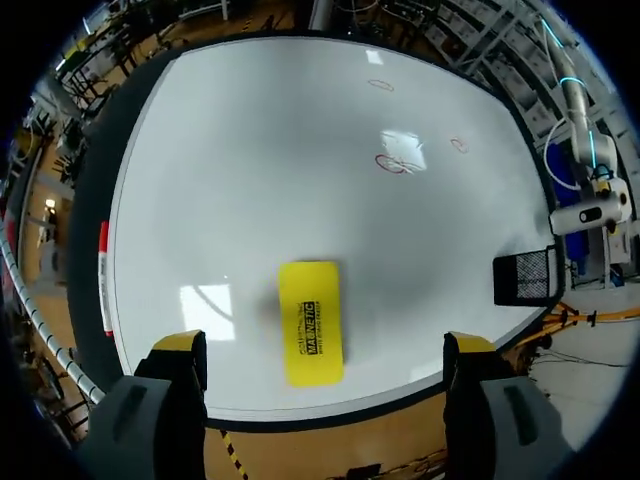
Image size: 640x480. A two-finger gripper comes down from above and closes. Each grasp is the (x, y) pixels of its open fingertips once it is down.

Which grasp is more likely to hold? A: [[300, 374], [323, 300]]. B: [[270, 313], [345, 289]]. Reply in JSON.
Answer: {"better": "B", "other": "too_narrow"}

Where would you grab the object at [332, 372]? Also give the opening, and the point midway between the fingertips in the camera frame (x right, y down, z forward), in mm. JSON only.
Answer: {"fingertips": [[271, 325], [347, 321]], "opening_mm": 69, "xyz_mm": [-14, 71, 178]}

